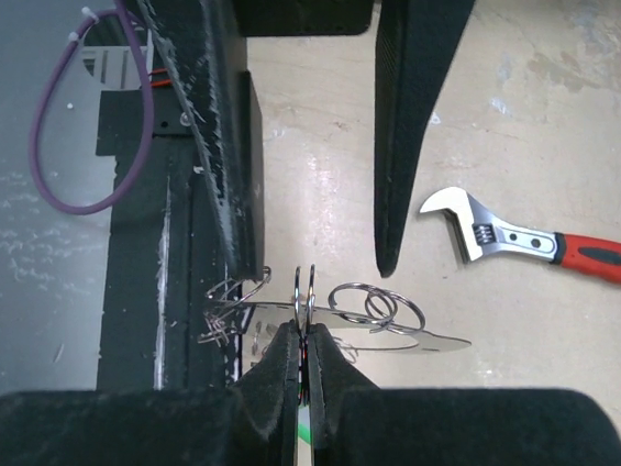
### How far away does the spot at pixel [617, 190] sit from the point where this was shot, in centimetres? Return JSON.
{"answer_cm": 44.4}

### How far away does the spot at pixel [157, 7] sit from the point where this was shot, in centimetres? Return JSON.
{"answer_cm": 9.5}

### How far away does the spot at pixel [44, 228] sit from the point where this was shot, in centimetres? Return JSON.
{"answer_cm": 40.7}

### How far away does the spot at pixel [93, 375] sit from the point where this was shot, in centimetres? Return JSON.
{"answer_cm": 37.6}

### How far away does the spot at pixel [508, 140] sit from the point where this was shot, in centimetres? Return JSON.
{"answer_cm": 45.3}

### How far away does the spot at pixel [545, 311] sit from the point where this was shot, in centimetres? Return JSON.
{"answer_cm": 41.0}

